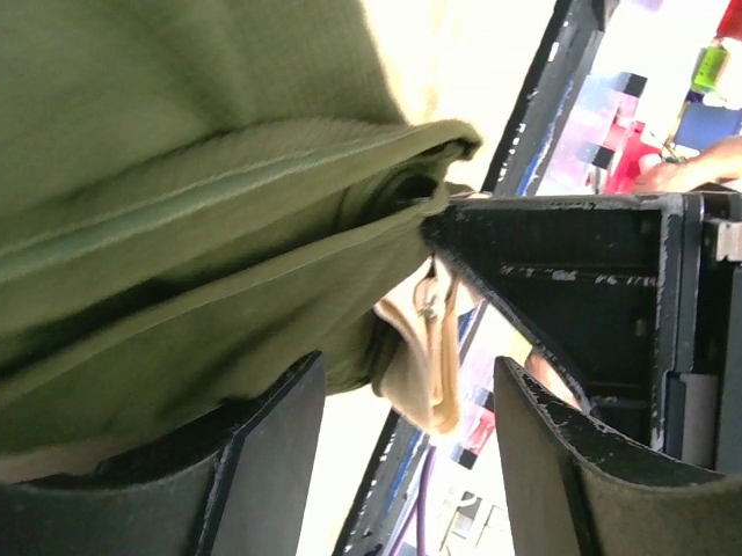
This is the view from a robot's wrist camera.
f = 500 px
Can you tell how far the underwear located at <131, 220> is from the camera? 75 millimeters.
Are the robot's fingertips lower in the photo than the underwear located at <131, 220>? Yes.
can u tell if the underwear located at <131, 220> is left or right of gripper Left.
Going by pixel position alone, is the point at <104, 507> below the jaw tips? Yes.
